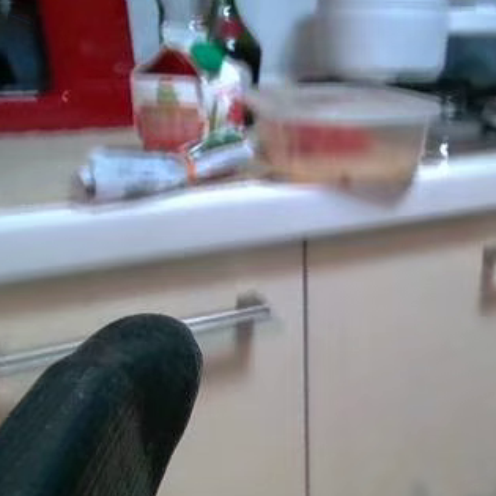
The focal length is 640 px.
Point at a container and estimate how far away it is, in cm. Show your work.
Location: (323, 133)
Edges: (259, 133), (425, 133)
Apparent span = 425 − 259 = 166 px
Physical span ≈ 12.7 cm
Distance from the camera = focal length × physical span / apparent span = 640 × 12.7 / 166 = 49.0 cm
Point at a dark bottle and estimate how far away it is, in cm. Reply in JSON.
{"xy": [225, 24], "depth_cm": 85.7}
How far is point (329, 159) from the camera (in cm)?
47.2
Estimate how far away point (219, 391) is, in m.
0.515
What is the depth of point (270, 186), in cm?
47.6
